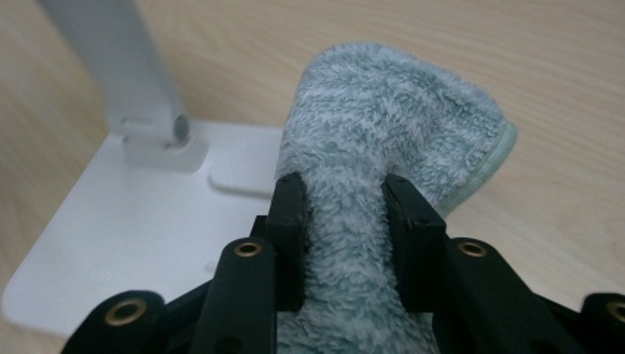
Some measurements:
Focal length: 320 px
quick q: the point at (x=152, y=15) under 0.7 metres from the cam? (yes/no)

Yes.

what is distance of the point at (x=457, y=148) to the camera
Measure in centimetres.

About 11.8 centimetres.

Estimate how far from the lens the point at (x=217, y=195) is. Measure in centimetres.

About 18.2 centimetres.

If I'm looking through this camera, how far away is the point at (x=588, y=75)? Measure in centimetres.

About 21.5 centimetres.

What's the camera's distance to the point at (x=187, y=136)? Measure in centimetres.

About 18.5 centimetres.

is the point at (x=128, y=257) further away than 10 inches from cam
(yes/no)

No.

